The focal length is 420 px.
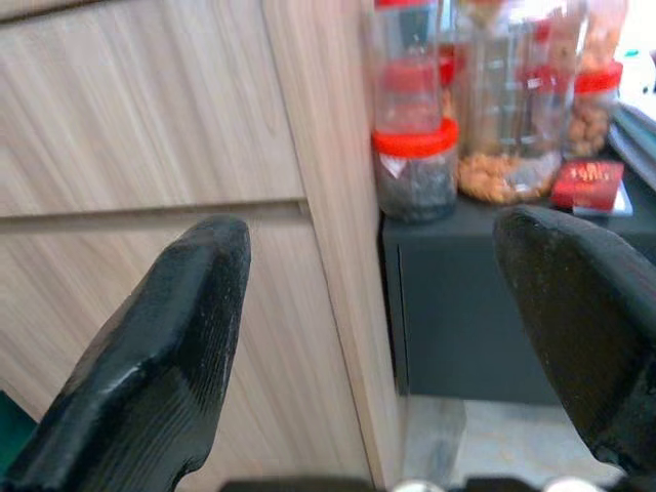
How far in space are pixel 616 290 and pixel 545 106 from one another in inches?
19.77

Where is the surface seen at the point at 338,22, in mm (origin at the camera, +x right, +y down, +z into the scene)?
(10, -180, 343)

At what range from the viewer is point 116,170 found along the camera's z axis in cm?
33.1

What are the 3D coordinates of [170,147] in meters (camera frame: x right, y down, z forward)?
(-0.115, -0.069, 0.306)

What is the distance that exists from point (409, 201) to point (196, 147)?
11.34 inches

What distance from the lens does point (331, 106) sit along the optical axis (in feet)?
1.048

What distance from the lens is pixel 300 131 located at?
0.908 feet

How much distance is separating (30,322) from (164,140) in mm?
358

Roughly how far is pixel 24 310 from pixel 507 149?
61.3 cm

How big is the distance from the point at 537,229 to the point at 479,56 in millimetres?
467

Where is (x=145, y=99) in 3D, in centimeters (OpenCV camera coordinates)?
(-12.5, -9.7, 28.6)

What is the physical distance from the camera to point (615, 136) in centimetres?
56.8

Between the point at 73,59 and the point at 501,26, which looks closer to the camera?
the point at 73,59

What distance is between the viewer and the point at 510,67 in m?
0.468

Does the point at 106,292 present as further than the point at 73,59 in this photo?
Yes

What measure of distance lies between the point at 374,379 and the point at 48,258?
372 mm

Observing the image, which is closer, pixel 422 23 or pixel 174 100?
pixel 174 100

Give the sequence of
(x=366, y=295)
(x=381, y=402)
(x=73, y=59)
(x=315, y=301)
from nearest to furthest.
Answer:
(x=73, y=59), (x=315, y=301), (x=366, y=295), (x=381, y=402)

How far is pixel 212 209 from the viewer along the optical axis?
0.338m

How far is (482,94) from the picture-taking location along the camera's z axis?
500 mm

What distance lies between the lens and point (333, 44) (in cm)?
32.7

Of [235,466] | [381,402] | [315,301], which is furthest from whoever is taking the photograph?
[235,466]

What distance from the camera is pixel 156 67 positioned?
0.884 feet
